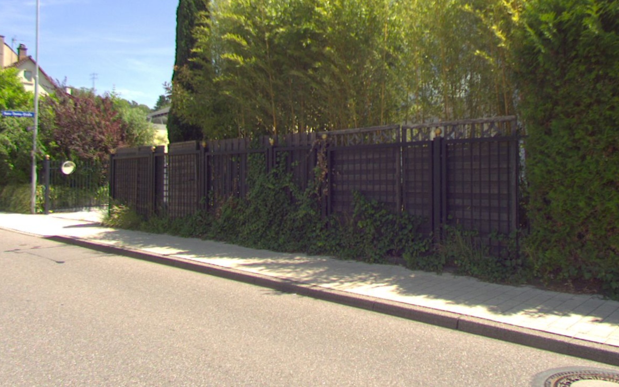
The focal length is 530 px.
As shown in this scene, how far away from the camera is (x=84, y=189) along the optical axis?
1948 cm

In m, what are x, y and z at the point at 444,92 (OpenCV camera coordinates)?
(2.14, -1.55, 8.15)

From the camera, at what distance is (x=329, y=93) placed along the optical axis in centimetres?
865

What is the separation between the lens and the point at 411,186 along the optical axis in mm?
7661

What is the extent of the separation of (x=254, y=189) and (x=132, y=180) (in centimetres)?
496

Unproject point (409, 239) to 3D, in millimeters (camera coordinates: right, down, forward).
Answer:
(1453, 640, 7596)

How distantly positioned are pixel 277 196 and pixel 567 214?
504 centimetres

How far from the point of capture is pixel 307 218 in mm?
8931

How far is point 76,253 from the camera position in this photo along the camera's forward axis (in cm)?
1027

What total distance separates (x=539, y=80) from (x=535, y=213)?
5.05 ft

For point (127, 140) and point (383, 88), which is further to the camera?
point (127, 140)

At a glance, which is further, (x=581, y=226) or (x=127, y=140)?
(x=127, y=140)

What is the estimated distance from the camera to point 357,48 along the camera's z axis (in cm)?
837

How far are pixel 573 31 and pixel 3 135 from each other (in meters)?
20.5

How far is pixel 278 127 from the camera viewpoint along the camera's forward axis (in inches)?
394

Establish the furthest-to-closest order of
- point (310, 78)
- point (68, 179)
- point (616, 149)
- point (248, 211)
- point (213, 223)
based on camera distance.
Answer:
1. point (68, 179)
2. point (213, 223)
3. point (248, 211)
4. point (310, 78)
5. point (616, 149)

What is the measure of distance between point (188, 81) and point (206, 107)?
3.60 feet

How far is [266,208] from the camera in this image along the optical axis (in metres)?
9.61

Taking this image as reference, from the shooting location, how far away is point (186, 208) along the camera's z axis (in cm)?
1189

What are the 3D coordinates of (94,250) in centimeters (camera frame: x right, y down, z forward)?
(-410, 105, 1039)

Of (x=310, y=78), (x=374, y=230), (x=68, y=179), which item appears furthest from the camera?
(x=68, y=179)

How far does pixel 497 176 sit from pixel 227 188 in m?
5.75

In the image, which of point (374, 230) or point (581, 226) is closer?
point (581, 226)
